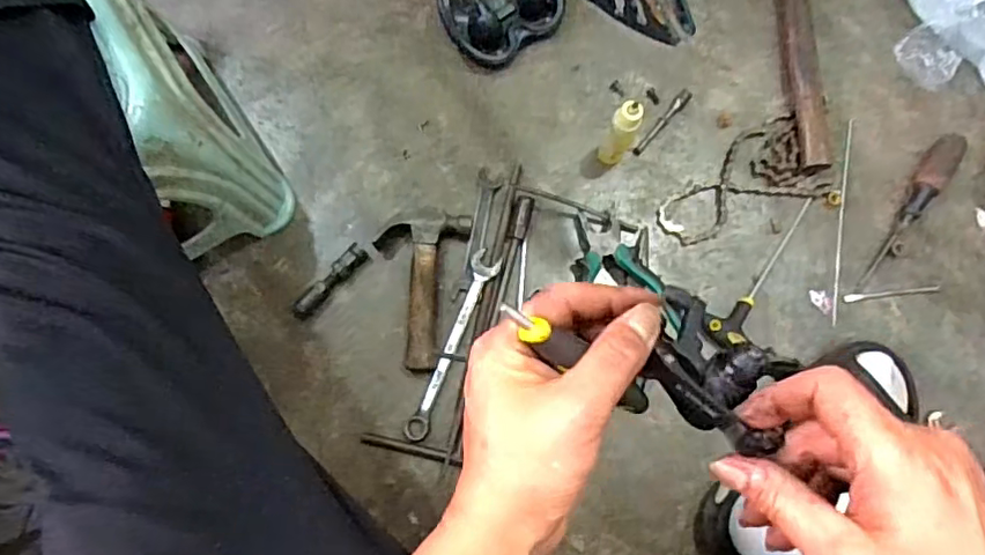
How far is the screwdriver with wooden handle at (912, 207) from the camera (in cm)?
73.1
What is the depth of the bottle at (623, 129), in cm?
70.3
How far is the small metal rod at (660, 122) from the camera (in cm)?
75.9
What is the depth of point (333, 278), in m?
0.70
